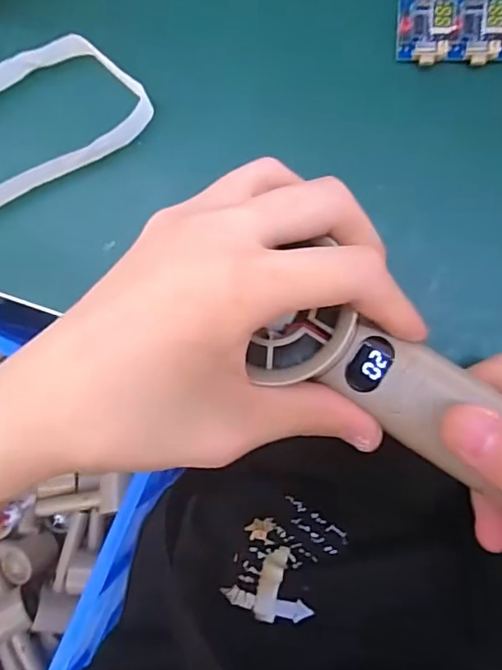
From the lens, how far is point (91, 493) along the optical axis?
0.820m

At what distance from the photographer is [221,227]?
165 mm

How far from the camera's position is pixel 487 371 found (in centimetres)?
20.1

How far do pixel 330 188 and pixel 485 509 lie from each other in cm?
12.9

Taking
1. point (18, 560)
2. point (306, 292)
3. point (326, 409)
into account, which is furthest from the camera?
point (18, 560)

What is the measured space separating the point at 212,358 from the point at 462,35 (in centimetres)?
18.9

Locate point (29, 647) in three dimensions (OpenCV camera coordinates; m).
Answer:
(-0.303, 0.423, 0.771)

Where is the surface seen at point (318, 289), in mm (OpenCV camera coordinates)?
(20, -14, 159)

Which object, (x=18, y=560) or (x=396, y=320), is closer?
(x=396, y=320)

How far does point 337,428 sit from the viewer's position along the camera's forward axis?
0.636ft

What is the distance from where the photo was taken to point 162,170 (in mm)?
269

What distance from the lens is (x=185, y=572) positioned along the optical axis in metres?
0.361

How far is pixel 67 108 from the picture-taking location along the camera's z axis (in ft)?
0.850

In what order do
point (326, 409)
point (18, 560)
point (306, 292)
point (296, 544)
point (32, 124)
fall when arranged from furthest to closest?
point (18, 560) > point (296, 544) > point (32, 124) > point (326, 409) > point (306, 292)

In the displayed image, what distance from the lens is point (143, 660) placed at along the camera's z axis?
0.356m

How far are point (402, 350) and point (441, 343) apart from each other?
0.050 meters

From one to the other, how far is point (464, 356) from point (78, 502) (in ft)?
2.365

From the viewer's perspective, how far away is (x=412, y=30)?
0.232 meters

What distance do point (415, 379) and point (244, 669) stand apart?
23.1 cm

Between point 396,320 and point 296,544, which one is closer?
point 396,320

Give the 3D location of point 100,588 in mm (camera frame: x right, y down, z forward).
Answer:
(-163, 273, 607)

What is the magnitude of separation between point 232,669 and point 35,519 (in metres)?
0.576

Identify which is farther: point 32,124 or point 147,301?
point 32,124
